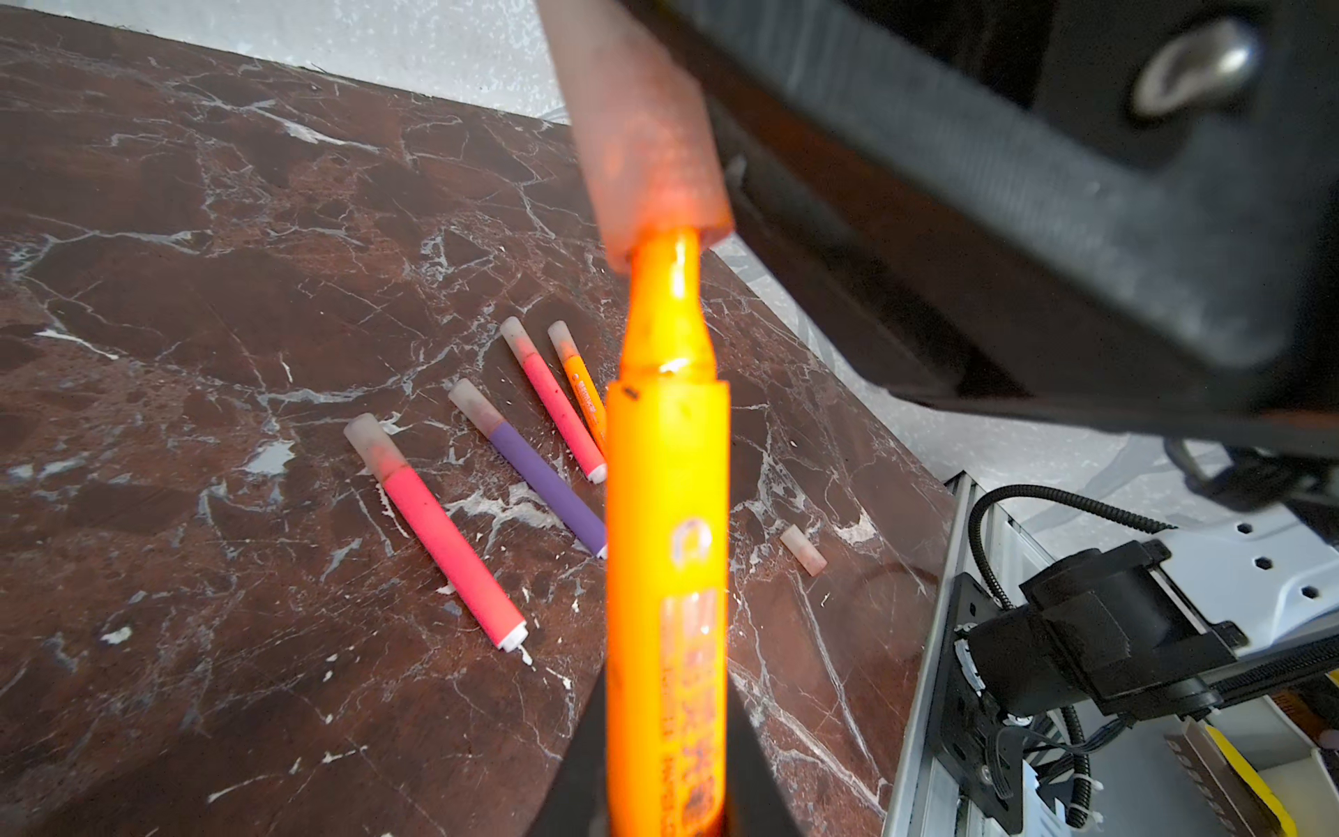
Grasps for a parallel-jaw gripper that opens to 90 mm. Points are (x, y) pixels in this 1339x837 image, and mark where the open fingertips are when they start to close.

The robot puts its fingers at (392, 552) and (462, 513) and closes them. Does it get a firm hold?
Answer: Yes

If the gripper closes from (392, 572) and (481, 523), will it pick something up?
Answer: Yes

